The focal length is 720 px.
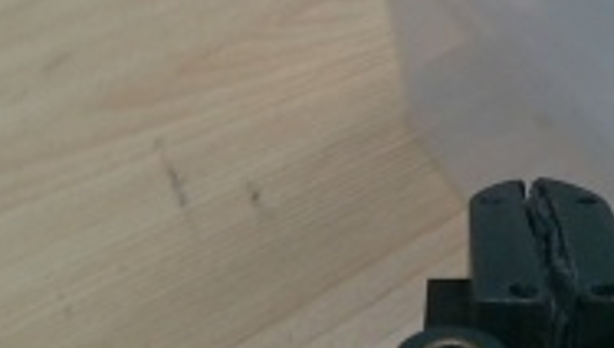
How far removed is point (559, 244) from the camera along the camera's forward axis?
0.09 meters

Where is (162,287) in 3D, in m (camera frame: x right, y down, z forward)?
(-0.042, 0.034, 0.227)

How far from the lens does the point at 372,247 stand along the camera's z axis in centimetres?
21.9

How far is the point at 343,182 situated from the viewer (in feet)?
0.77

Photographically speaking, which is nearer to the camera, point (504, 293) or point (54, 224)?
point (504, 293)

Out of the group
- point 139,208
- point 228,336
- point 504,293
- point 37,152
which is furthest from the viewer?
point 37,152

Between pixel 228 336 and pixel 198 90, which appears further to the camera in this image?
pixel 198 90

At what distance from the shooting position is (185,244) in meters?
0.23

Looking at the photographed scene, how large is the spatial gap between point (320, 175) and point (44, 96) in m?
0.11

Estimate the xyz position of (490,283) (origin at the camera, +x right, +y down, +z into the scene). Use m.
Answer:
(0.021, 0.013, 0.079)

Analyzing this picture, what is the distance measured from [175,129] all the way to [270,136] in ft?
0.11

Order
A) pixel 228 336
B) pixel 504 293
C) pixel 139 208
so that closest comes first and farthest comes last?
pixel 504 293 → pixel 228 336 → pixel 139 208

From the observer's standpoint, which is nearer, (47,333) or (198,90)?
(47,333)

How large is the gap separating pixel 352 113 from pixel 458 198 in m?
0.05

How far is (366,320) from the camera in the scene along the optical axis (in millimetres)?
207

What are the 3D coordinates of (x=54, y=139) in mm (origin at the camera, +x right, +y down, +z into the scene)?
(-84, -11, 266)

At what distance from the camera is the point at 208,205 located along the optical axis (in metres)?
0.24

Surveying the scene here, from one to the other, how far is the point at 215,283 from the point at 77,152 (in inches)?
2.89

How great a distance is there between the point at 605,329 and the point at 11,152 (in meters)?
0.23

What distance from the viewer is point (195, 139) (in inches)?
10.01

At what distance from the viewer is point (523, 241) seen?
8.9cm

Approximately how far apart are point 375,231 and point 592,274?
14.4cm

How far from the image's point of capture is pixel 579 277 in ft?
0.26
